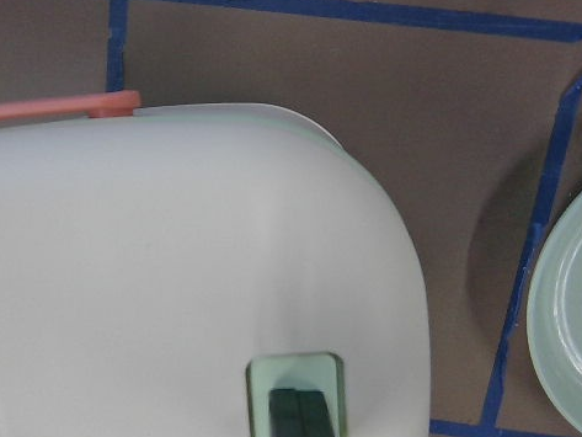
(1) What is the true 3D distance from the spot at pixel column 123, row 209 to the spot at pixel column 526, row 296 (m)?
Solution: ~0.269 m
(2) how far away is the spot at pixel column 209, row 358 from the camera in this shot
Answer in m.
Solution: ~0.155 m
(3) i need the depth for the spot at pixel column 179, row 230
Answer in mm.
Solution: ~149 mm
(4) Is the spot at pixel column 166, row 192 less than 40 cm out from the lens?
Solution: yep
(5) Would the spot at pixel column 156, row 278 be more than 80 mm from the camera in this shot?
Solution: yep
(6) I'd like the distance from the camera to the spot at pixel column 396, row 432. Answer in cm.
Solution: ~16.3 cm
